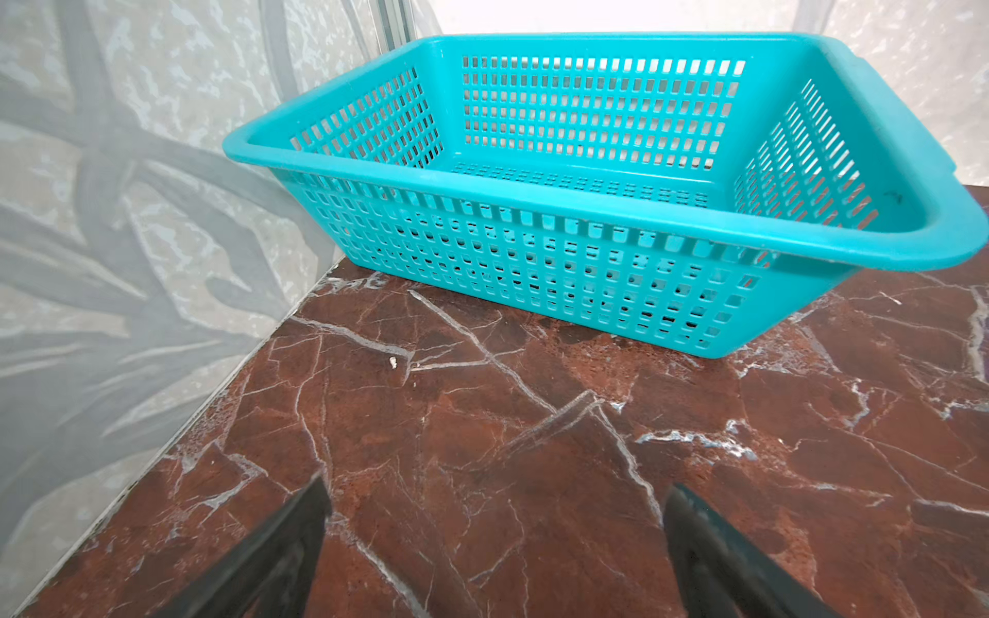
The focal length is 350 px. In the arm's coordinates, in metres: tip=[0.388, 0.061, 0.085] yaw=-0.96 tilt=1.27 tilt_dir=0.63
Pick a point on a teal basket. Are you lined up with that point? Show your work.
Teal basket: pixel (647, 187)
Spot straight below the gripper: (502, 574)
Offset right in the picture ≈ 0.147 m
Offset up in the picture ≈ 0.276 m
Picture right, in the arm's axes = (cos(yaw), sin(yaw)) = (cos(-0.96), sin(-0.96)) = (0.574, -0.819)
Picture up, in the arm's axes = (-sin(yaw), cos(yaw)) = (0.819, 0.574)
Move = offset right · picture right + offset up · picture up = 0.147 · (0.574, -0.819) + 0.276 · (0.819, 0.574) = (0.310, 0.038) m
Goal = tip + move = (0.388, 0.061) + (0.310, 0.038) = (0.698, 0.099) m
Distance to move = √(0.310² + 0.038²) = 0.312 m
Lined up (within 0.02 m)? 0.312 ≥ 0.02, so no
